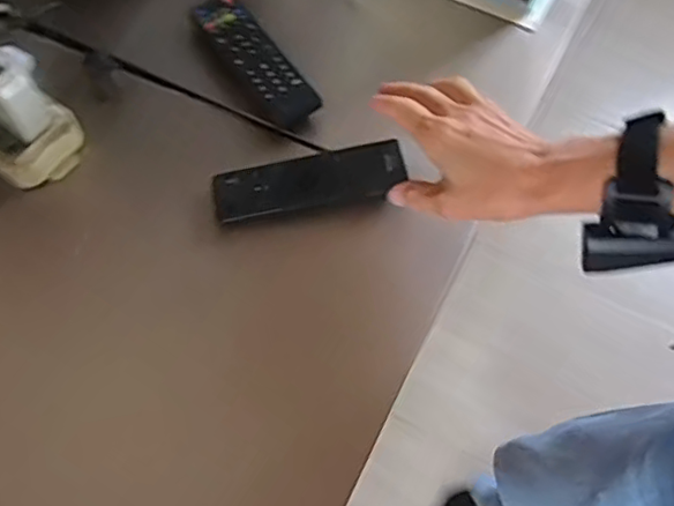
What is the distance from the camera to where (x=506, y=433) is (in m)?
1.211

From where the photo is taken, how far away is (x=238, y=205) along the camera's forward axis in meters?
0.508

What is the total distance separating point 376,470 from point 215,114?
784mm

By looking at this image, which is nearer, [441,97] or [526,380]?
[441,97]

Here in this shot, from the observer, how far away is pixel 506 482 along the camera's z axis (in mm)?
742

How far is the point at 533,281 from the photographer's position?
1.237 m

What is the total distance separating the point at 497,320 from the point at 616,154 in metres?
0.898

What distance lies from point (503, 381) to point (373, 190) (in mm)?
828

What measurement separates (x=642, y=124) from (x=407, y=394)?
2.920ft

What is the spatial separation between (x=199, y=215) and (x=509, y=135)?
241 millimetres

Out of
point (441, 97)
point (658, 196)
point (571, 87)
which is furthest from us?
point (571, 87)

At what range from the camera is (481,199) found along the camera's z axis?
0.434 m

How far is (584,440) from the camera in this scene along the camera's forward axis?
2.106 ft

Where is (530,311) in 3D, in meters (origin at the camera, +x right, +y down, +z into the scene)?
(0.359, 0.109, 1.246)

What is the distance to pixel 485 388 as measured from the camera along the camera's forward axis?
1.238m

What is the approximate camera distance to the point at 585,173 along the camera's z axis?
0.396m

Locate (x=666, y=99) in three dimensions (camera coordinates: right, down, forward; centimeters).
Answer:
(77.5, -35.8, 161.0)

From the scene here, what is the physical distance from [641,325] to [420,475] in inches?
18.92

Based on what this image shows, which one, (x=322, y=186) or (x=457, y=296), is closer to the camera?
(x=322, y=186)

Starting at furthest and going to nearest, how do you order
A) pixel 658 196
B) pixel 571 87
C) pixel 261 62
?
pixel 571 87 > pixel 261 62 > pixel 658 196

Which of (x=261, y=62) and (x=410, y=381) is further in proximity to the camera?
(x=410, y=381)

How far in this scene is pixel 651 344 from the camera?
3.969 feet

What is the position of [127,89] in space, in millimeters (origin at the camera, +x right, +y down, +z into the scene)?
(-179, -139, 572)
